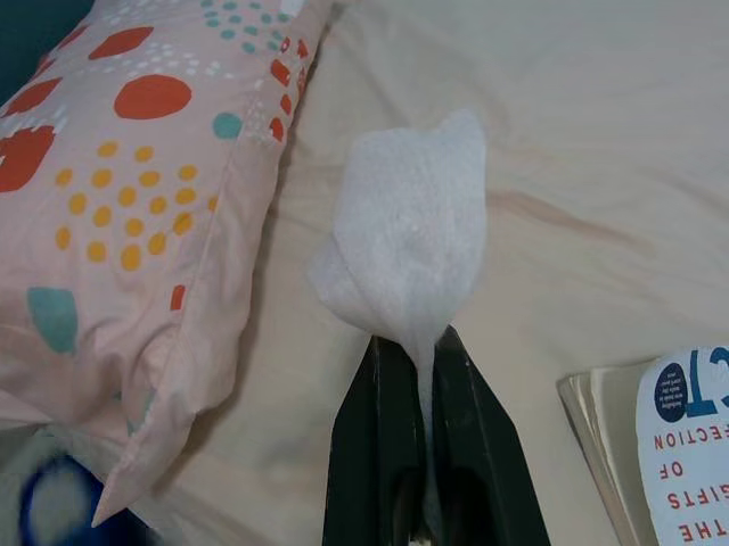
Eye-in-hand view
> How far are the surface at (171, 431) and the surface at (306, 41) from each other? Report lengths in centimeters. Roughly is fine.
roughly 45 cm
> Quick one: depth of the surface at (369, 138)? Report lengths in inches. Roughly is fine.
It's 4 in away.
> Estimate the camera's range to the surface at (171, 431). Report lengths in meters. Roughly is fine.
About 0.30 m.
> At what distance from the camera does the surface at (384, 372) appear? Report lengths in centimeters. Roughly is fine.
The surface at (384, 372) sits about 8 cm away.
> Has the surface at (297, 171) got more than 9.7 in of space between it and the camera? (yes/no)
Yes
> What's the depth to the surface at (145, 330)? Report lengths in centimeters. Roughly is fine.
30 cm from the camera.
